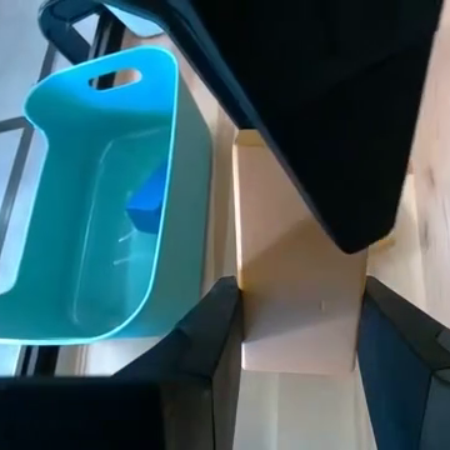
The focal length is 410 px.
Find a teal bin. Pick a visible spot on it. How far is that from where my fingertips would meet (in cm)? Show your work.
Where the fingertips would meet: at (299, 299), depth: about 11.0 cm
Teal bin: at (106, 285), depth: about 32.1 cm
Ahead = object depth - fingertip depth = 32.1 - 11.0 = 21.1 cm
Right of the fingertips: about -13.3 cm
Down from the fingertips: about 2.6 cm
Straight-line distance = sqrt(ahead^2 + right^2 + down^2) = sqrt(21.1^2 + (-13.3)^2 + 2.6^2) = 25.1 cm
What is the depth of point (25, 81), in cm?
205.3
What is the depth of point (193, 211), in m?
0.28
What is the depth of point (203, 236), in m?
0.30
